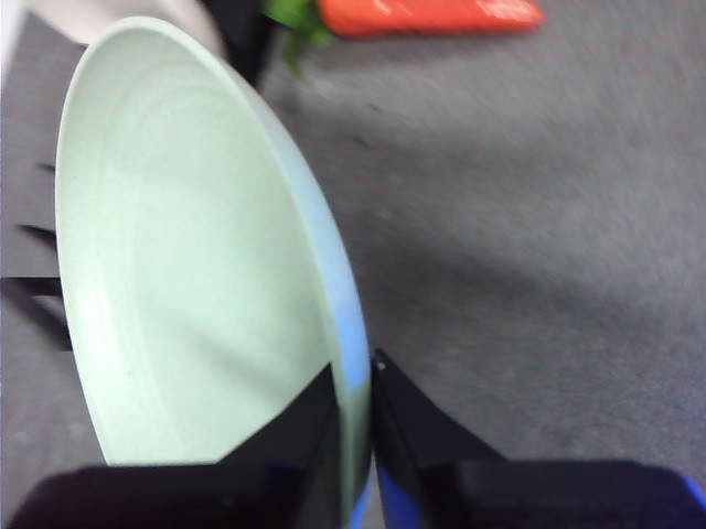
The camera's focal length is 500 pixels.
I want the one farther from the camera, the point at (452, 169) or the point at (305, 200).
the point at (452, 169)
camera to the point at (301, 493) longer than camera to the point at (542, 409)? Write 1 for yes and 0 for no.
0
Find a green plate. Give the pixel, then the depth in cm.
(199, 277), 20 cm
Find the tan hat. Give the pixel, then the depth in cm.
No tan hat in view, so I can't say.
